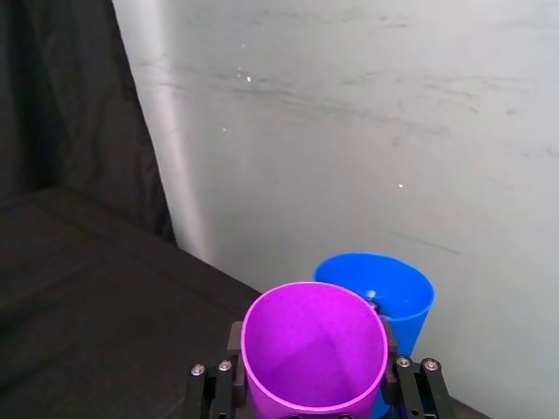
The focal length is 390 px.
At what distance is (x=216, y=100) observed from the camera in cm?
82.0

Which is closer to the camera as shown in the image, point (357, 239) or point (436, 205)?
point (436, 205)

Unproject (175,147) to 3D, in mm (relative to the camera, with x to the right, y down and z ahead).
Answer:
(-262, -158, 984)

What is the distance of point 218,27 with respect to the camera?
738mm

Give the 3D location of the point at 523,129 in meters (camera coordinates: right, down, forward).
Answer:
(0.306, -0.100, 0.482)

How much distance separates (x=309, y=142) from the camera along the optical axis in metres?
0.708

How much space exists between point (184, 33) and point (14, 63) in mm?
317

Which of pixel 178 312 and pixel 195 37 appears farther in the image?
pixel 195 37

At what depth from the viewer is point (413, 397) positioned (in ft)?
0.424

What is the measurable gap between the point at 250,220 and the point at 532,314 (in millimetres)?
575

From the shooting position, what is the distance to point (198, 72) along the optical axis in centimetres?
82.2

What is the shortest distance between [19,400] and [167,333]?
14.0 centimetres

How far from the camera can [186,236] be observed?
1.112 meters

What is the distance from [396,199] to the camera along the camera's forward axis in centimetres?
63.8

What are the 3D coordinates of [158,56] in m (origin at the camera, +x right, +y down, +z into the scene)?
(-0.278, -0.351, 0.888)

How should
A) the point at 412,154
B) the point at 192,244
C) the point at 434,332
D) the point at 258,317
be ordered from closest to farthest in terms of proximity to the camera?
the point at 258,317, the point at 412,154, the point at 434,332, the point at 192,244

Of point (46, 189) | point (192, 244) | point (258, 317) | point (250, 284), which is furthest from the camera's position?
point (192, 244)

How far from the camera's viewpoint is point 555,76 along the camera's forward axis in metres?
0.440

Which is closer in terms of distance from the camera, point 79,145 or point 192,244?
point 79,145

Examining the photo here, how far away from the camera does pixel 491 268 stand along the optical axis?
58.1cm

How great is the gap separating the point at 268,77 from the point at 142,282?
0.425m

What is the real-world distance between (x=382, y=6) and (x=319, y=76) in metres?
0.145

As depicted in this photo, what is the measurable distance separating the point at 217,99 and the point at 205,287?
468mm
